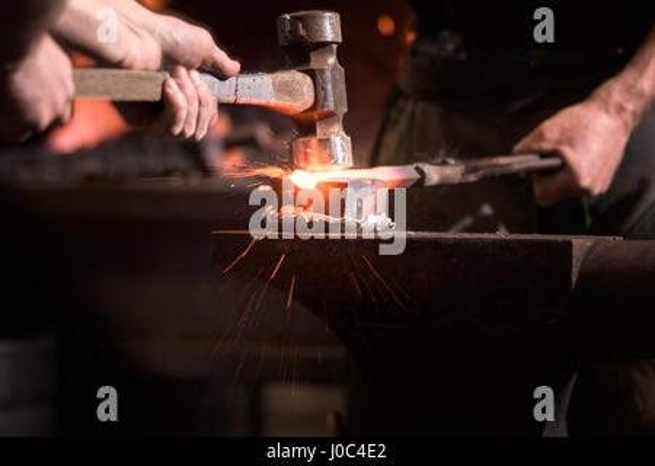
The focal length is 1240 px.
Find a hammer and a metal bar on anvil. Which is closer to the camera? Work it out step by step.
Hammer: pixel (268, 91), depth ≈ 114.6 cm
Metal bar on anvil: pixel (443, 172), depth ≈ 126.8 cm
Comparison: 114.6 < 126.8
Answer: hammer
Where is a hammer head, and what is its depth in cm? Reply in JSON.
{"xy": [328, 89], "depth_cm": 120.6}
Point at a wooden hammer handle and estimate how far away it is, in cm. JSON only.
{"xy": [227, 92], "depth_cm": 111.7}
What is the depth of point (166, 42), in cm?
116.8
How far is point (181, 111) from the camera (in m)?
1.06
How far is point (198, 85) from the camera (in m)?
1.08
